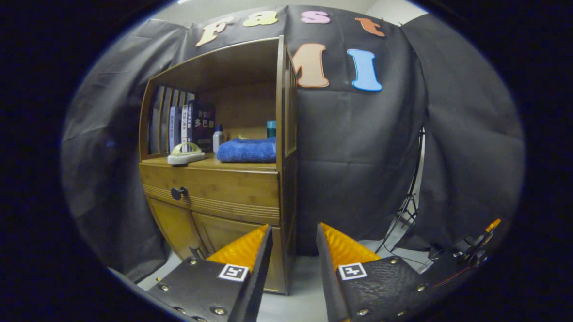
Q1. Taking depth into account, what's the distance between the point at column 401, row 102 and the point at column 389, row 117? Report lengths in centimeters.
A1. It comes to 14.1 cm.

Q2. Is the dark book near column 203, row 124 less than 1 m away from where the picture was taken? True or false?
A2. True

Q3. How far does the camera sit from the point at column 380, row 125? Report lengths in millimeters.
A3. Approximately 678 mm.

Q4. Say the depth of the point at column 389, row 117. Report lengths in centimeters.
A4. Roughly 66.0 cm.

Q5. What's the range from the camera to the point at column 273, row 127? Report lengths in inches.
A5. It's 24.8 in away.

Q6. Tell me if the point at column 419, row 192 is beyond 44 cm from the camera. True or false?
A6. True

